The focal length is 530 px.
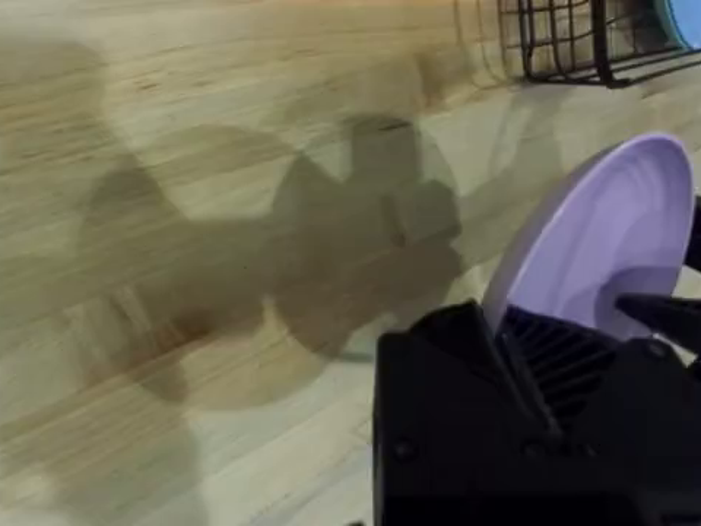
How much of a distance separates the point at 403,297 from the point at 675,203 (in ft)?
0.744

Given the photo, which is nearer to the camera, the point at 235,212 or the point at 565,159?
the point at 235,212

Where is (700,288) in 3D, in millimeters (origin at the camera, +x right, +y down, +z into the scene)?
(515, 38, 771)

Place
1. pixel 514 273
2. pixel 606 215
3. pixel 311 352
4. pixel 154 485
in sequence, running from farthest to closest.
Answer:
pixel 311 352
pixel 154 485
pixel 606 215
pixel 514 273

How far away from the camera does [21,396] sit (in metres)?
0.278

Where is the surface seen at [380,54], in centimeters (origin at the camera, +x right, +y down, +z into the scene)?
(2.1, -14.8, 37.9)

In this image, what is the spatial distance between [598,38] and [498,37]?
94 millimetres

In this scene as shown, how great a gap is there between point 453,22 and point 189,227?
26.1cm

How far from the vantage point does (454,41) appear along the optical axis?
41.9 centimetres

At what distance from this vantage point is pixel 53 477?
0.959ft

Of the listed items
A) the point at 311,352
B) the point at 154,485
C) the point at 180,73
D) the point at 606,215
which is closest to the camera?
the point at 606,215

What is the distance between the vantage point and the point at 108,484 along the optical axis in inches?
12.20

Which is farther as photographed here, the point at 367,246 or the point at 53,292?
the point at 367,246

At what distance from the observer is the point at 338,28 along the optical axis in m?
0.356

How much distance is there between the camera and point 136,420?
0.314 m

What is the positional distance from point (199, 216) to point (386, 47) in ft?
0.598

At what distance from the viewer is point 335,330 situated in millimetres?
389

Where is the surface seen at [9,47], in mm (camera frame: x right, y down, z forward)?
(-161, -102, 255)

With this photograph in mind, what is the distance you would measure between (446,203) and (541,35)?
0.185 m

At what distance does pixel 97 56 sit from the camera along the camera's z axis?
0.908 feet

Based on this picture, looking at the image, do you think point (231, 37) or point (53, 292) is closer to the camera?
point (53, 292)

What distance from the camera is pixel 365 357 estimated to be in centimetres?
41.0

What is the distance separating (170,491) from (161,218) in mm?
170
